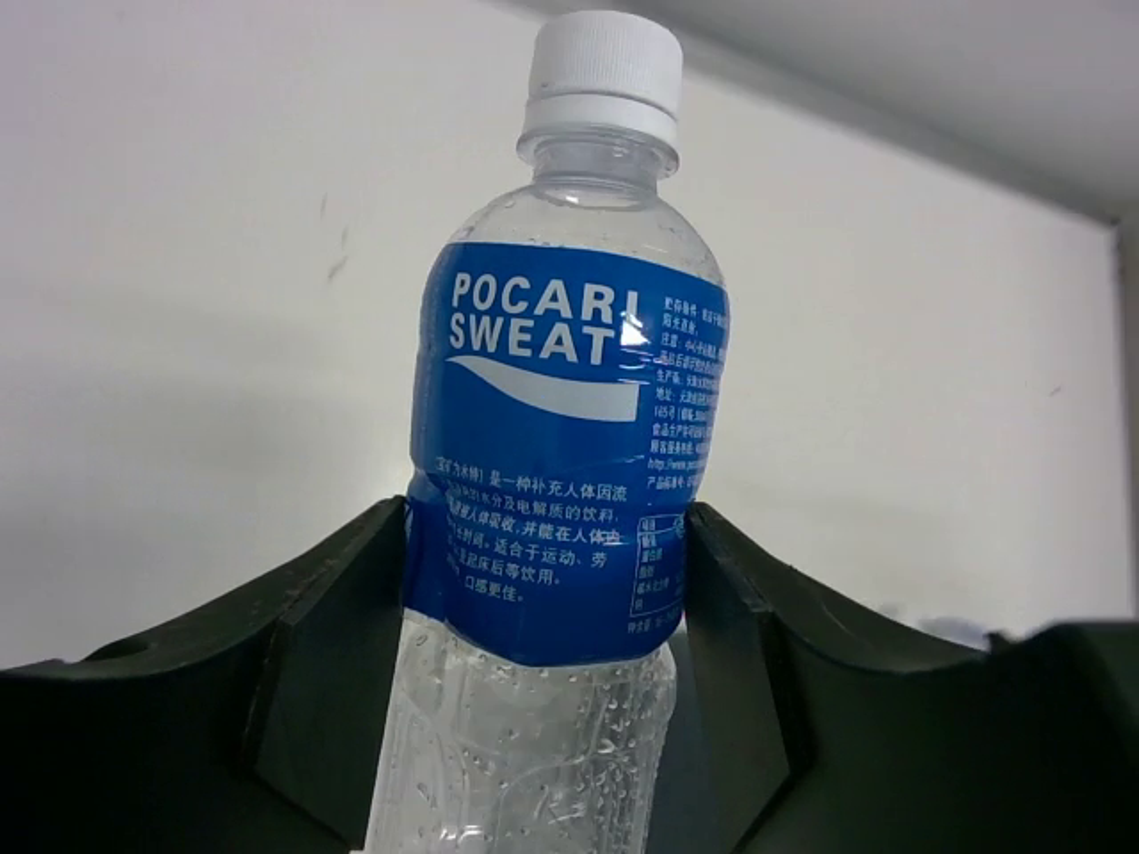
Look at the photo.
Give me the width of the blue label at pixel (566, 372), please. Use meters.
Approximately 0.054 meters.
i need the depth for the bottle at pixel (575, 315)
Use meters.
Around 0.115 meters.
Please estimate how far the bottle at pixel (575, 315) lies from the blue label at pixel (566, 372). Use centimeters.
Straight line: 0.9 centimeters.
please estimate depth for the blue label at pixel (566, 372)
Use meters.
The camera is 0.115 meters from the blue label at pixel (566, 372).
